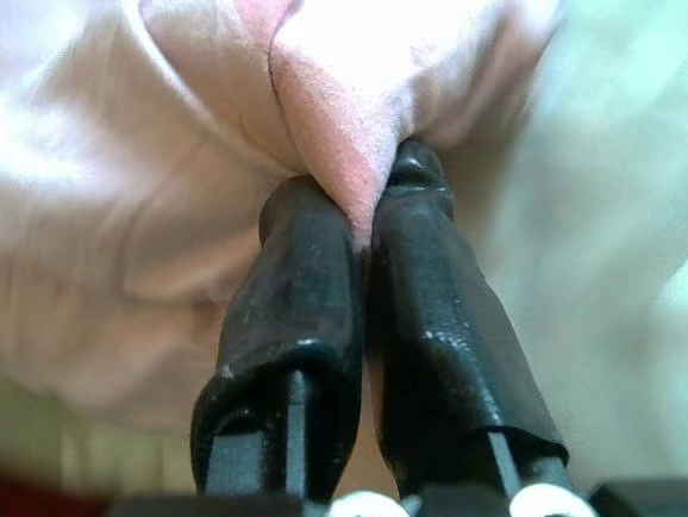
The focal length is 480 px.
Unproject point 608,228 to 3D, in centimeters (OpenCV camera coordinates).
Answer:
(6.3, -0.7, 11.2)

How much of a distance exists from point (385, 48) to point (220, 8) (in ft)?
0.095

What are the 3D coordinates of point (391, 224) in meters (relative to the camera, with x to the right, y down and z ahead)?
(0.007, -0.005, 0.069)

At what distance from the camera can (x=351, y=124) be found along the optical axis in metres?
0.071

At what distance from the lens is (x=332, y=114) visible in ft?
0.233

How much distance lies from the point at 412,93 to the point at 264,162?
3.0 centimetres

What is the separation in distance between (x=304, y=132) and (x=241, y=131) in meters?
0.019

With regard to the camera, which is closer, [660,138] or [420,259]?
[420,259]

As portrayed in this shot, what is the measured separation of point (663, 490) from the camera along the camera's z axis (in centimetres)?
5.6

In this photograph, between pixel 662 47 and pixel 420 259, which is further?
pixel 662 47

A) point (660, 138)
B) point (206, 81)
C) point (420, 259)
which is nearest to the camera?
point (420, 259)

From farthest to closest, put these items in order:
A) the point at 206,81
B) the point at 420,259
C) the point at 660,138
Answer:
the point at 660,138
the point at 206,81
the point at 420,259

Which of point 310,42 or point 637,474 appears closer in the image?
point 310,42

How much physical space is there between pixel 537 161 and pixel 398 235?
0.066 metres

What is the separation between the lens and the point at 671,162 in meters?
0.112

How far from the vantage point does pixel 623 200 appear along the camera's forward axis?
11.3 centimetres

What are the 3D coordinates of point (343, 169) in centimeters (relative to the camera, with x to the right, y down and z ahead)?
(0.0, -1.3, 7.1)

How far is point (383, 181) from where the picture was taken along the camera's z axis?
7.4 centimetres

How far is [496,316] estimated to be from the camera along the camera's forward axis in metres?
0.063

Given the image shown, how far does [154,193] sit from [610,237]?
102 millimetres

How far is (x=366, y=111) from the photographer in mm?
73

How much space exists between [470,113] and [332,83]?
4.6 cm

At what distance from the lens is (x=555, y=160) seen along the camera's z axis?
11.5cm
